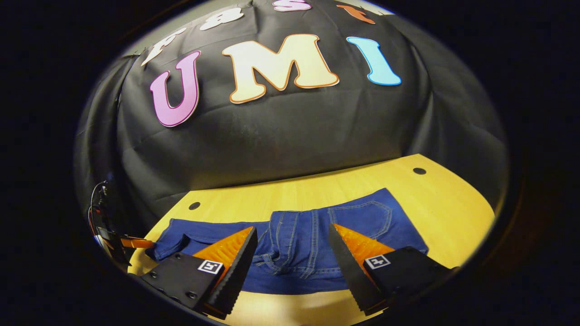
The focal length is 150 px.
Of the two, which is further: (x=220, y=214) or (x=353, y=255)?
(x=220, y=214)

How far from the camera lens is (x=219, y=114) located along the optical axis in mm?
437

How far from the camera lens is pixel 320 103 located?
434mm

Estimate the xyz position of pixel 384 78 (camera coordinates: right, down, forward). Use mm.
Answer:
(362, -390, 371)

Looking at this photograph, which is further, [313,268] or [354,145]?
[354,145]

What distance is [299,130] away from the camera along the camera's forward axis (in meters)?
0.476

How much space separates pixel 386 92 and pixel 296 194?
1.828 feet

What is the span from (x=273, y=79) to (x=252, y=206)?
1.596 ft

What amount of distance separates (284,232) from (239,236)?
17.9cm

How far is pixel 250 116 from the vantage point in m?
0.448

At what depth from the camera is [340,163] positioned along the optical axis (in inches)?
21.26

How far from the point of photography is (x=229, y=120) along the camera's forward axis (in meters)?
0.452

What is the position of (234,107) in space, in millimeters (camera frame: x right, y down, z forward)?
(-190, -230, 430)

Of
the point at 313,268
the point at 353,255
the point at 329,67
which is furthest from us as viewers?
the point at 329,67

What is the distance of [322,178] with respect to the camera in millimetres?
537

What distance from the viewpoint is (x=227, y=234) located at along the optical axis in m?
0.325

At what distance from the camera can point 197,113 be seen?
0.428m

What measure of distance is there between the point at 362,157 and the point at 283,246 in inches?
18.46

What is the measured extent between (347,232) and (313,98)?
449mm

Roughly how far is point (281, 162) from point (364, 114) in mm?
372

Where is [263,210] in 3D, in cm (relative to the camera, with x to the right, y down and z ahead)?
(-8.5, 15.3, 42.2)

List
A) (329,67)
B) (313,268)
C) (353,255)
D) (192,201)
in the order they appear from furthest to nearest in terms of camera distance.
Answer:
(192,201), (329,67), (313,268), (353,255)

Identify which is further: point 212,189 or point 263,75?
point 212,189
